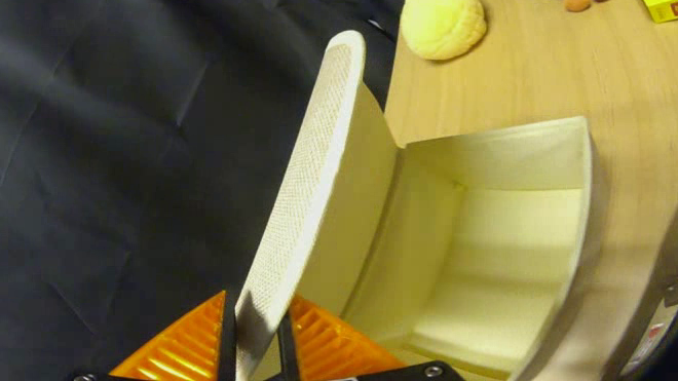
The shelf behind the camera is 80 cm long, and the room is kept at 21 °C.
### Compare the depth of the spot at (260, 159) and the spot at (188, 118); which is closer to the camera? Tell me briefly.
The spot at (188, 118), it seems.

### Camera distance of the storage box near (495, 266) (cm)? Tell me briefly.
Close to 36.1 centimeters.

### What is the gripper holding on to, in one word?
Lid

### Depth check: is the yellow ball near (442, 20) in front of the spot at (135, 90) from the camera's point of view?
yes

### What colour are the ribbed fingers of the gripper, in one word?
Orange

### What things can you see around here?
There is an open cream box, a round yellow object, a wooden surface, some dark fabric and part of a gripper.

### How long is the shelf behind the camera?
The shelf behind the camera is 80 cm long.

